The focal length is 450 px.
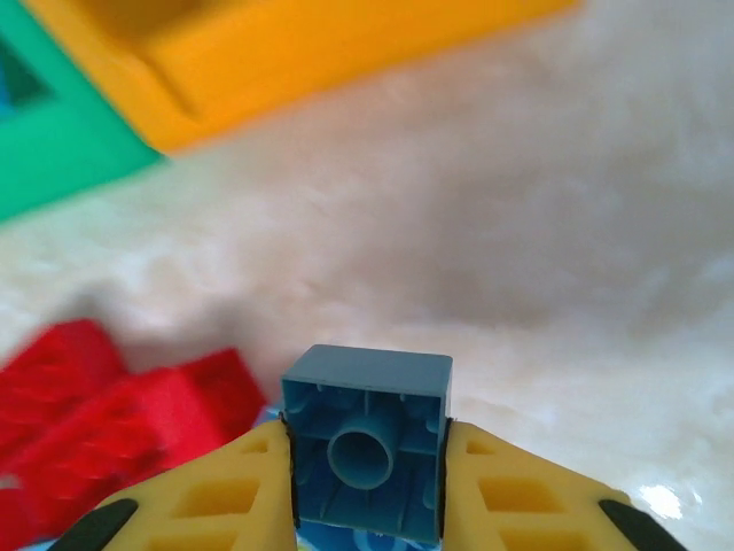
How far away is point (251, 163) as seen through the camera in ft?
0.52

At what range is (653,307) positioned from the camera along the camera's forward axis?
0.13 meters

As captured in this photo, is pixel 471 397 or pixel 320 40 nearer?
pixel 320 40

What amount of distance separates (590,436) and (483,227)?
7.1 centimetres

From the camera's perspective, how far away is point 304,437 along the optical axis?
87 millimetres

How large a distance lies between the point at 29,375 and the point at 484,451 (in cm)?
16.5

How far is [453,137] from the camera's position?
0.14m

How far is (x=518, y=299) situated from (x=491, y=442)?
6.7cm

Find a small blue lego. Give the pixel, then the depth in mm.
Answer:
[367, 392], 84 mm

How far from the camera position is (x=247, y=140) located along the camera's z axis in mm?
158

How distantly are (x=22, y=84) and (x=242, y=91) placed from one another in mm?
73

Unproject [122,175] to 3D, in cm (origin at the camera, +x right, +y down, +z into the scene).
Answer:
(-7.4, -3.2, 13.5)

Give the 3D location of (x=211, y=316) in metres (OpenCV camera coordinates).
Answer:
(-0.057, 0.013, 0.165)

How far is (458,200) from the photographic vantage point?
0.14 m

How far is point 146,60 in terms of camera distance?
0.11 m

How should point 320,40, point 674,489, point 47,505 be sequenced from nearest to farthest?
point 320,40 → point 674,489 → point 47,505

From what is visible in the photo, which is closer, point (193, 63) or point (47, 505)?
point (193, 63)

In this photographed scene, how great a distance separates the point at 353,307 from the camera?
0.15 meters
